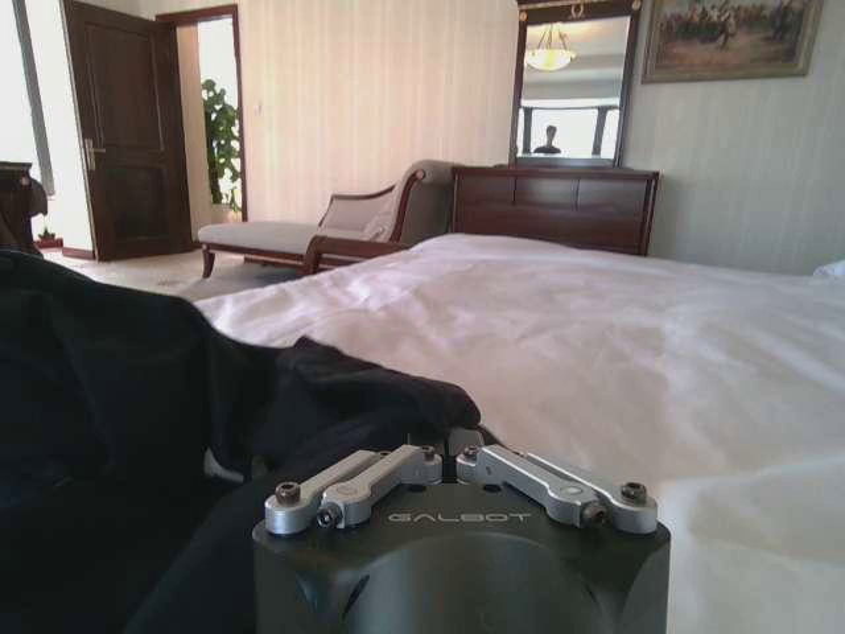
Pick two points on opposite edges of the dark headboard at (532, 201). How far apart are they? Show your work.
Real span ≈ 113.0 cm
Endpoints: (454, 194), (653, 214)
Apparent span = √((653 - 454)² + (214 - 194)²) = 200 px
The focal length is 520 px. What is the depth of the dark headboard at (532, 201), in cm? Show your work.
Depth = focal length · real span / apparent span = 520 · 113.0 / 200 = 293.8 cm
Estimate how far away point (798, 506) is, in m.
0.34
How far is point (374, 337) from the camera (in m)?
0.62
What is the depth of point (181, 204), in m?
4.83
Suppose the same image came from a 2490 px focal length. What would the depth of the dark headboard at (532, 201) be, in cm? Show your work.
Depth = focal length · real span / apparent span = 2490 · 113.0 / 200 = 1406.8 cm
